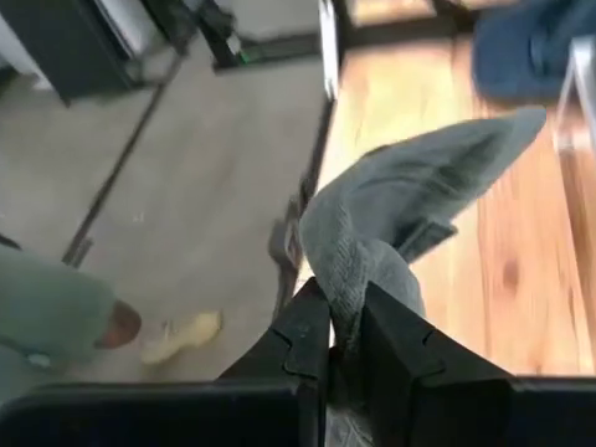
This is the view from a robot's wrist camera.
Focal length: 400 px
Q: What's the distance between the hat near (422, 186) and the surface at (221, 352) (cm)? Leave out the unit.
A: 145.7
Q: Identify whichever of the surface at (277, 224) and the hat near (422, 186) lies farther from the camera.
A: surface at (277, 224)
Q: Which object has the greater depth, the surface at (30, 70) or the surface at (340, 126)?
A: surface at (30, 70)
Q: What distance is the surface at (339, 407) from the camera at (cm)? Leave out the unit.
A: 8.7
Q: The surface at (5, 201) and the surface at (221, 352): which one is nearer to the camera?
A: surface at (221, 352)
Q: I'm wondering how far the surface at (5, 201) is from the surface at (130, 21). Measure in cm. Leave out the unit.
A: 150.1
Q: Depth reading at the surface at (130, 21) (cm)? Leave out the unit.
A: 288.7
